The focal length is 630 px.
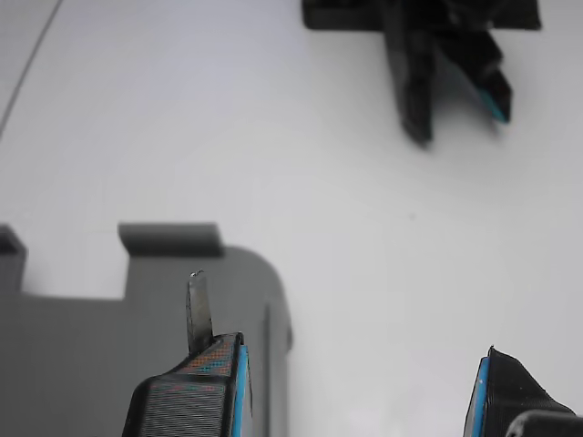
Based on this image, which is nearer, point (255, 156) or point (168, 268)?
point (168, 268)

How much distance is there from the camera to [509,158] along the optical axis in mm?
422

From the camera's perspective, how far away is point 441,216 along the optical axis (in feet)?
1.305

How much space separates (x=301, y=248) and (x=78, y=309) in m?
0.144

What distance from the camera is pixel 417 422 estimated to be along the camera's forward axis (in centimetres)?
32.4

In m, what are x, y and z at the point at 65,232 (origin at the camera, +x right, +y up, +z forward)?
(-0.163, 0.000, 0.405)

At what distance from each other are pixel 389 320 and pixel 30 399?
8.25 inches

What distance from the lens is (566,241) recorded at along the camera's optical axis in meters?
0.382

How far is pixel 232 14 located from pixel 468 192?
271 millimetres

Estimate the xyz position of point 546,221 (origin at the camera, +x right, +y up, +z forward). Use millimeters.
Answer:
(163, 8, 392)

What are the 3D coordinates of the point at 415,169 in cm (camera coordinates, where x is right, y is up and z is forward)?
(7.7, 4.3, 42.0)

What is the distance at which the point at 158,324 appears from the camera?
0.309m

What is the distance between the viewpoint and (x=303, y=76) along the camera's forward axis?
18.73 inches

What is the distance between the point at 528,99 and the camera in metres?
0.456

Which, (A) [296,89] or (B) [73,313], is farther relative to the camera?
(A) [296,89]

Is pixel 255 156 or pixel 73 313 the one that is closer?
pixel 73 313

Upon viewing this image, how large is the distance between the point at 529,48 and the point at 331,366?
332 millimetres

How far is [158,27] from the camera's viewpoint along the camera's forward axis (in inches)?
20.70

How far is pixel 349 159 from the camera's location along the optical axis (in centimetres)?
42.7

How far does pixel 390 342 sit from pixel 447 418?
0.186 feet

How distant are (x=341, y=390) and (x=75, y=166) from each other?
25.5 cm
